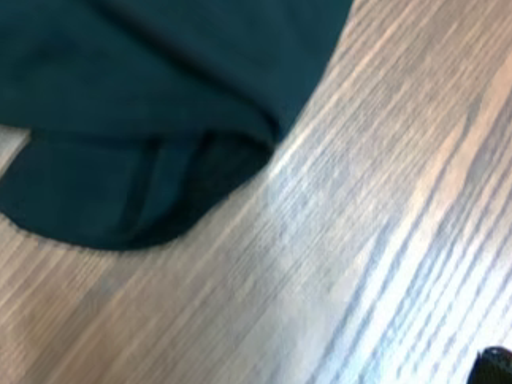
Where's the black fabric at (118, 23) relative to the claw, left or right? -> left
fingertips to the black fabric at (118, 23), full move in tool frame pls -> left 1.9 in, up 1.4 in, forward 6.5 in
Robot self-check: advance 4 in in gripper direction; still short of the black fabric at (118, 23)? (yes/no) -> yes
